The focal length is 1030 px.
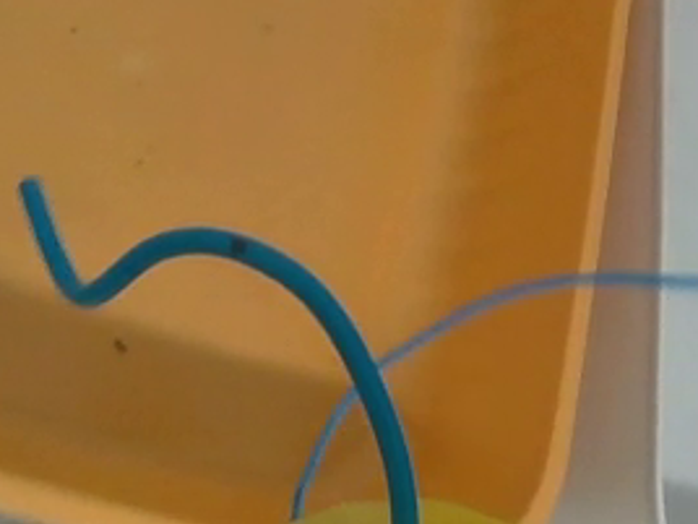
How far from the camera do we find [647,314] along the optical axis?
326 mm

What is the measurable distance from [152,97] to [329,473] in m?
0.130

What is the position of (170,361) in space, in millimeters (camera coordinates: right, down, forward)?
(-53, 29, 307)

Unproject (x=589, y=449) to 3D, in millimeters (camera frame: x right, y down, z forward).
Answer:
(78, 60, 336)

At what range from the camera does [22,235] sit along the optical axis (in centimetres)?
28.8

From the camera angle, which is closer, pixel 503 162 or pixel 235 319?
pixel 235 319

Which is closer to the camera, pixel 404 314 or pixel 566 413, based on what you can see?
pixel 566 413

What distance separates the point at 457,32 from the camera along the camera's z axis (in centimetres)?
38.7

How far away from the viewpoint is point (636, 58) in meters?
0.351

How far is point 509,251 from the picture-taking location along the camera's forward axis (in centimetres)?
33.8

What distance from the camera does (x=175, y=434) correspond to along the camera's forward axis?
305 millimetres

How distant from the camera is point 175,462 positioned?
0.304 meters

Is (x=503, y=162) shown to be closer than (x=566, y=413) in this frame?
No

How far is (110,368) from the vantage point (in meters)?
0.297

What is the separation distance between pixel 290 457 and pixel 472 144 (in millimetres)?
128

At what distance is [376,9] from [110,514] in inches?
8.53

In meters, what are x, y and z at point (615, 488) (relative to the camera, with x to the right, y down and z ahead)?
(0.083, 0.070, 0.323)

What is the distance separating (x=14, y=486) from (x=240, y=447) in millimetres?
110

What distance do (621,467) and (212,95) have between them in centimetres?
17.4

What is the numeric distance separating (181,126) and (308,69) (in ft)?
0.179

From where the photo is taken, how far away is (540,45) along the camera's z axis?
14.34 inches
